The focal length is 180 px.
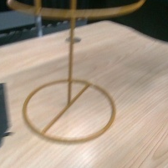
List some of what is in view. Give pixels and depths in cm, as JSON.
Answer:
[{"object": "stand", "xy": [70, 107], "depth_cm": 31.9}]

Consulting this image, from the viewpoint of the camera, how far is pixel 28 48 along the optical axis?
0.511 meters

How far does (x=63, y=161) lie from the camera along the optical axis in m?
0.234

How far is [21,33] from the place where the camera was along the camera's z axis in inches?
86.47

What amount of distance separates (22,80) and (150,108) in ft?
0.851

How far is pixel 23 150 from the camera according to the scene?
0.244 metres

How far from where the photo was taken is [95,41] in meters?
0.578

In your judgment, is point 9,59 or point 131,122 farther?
point 9,59

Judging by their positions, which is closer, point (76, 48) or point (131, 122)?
point (131, 122)

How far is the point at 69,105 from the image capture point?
320 mm

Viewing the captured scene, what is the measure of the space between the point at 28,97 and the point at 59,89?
0.208 ft

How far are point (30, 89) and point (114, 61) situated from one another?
0.744 feet

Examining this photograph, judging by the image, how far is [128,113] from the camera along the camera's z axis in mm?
315

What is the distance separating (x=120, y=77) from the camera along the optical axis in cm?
41.0

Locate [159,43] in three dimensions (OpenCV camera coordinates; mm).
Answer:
(238, -130, 590)

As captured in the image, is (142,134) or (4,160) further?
(142,134)

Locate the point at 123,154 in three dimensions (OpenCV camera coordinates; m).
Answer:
(0.054, 0.096, 0.247)

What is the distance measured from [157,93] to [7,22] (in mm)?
1694
